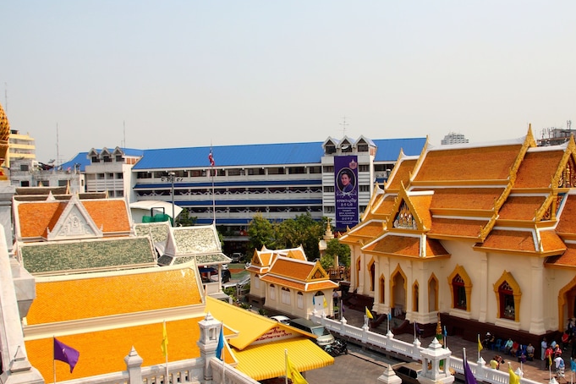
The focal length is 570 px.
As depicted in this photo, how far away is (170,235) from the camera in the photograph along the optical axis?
3742 cm

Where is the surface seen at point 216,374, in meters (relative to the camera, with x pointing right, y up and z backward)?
(-1.75, -4.45, -13.96)

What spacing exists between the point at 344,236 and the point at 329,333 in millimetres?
8621

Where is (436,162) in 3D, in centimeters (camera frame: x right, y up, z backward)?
(834, 164, -3198)

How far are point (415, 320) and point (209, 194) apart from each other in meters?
45.6

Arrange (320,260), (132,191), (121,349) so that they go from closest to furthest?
(121,349) → (320,260) → (132,191)

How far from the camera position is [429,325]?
2805cm

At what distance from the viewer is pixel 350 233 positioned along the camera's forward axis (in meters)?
35.8

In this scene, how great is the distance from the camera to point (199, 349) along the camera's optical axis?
614 inches

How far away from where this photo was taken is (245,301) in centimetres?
3838

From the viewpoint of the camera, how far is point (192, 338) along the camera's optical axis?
1651 centimetres

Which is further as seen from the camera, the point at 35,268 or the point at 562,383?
the point at 35,268

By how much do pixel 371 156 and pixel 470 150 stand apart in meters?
30.8

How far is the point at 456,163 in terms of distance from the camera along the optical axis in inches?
1202

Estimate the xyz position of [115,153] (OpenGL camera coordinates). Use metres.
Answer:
(-22.07, 4.91, -74.45)

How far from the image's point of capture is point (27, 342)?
15.4 metres

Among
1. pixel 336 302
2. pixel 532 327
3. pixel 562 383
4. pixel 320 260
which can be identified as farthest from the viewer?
pixel 320 260

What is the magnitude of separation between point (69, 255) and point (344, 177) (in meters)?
37.6

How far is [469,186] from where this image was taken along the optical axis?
2909 cm

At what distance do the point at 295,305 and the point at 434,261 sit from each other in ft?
28.4

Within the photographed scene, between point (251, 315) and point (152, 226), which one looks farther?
point (152, 226)

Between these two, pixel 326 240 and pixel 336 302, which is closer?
pixel 336 302

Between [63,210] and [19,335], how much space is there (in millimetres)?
24521
